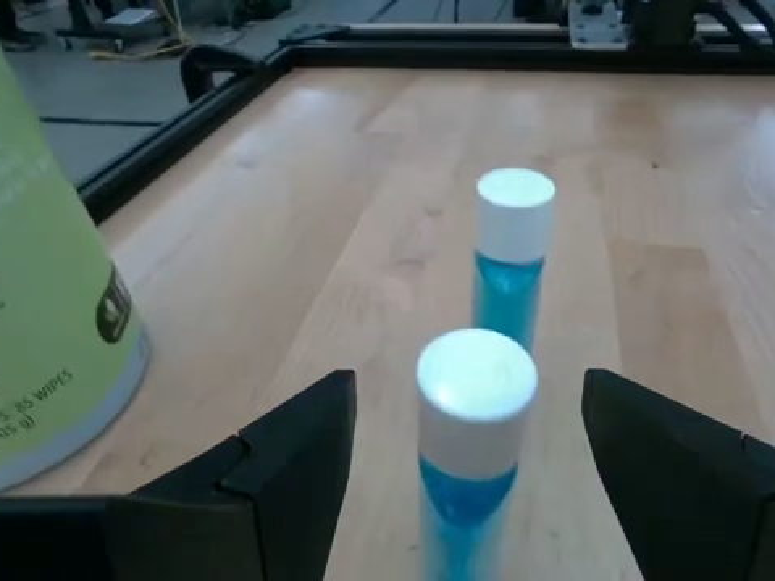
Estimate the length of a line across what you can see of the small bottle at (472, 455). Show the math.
Real size ≈ 1.9 cm
Edges: (420, 455), (517, 455)
Size in the image = 517 - 420 = 97 px
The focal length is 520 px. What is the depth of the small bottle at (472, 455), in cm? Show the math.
Distance from the camera = focal length × real size / size in the image = 520 × 1.9 / 97 = 10.2 cm
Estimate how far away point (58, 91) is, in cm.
322.9
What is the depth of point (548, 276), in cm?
26.1
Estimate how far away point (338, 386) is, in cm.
9.5
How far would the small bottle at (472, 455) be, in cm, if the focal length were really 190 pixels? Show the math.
Distance from the camera = focal length × real size / size in the image = 190 × 1.9 / 97 = 3.7 cm
